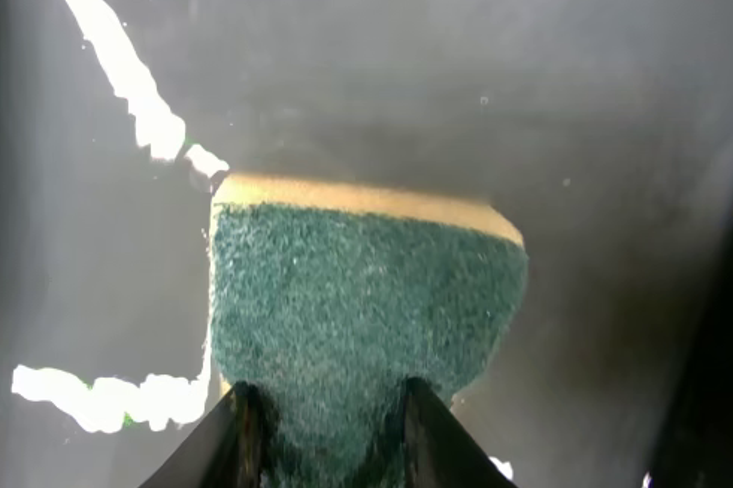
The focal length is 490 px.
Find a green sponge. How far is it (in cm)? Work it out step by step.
Position in the image: (369, 276)
Endpoints: (212, 333), (487, 360)
Span in pixels = sqrt((487 - 212)**2 + (360 - 333)**2) = 276 px
True span ~ 5.3 cm
Depth = focal length * true span / span in pixels = 490 * 5.3 / 276 = 9.4 cm
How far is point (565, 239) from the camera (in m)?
0.11
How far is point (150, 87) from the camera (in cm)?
10.1
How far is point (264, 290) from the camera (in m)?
0.09
